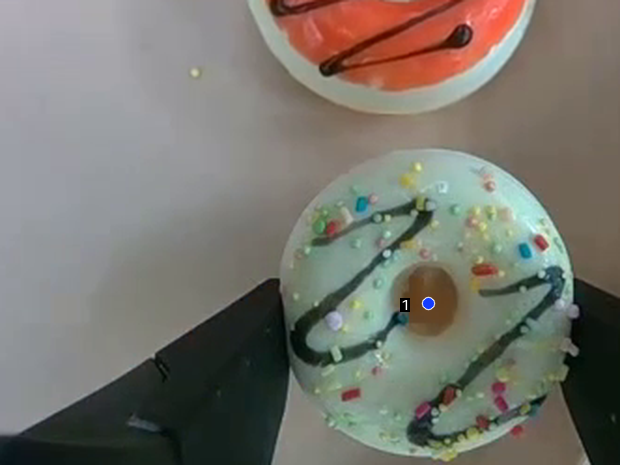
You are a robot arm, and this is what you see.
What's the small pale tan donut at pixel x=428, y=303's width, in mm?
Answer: about 43 mm
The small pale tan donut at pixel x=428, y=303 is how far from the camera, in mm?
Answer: about 95 mm
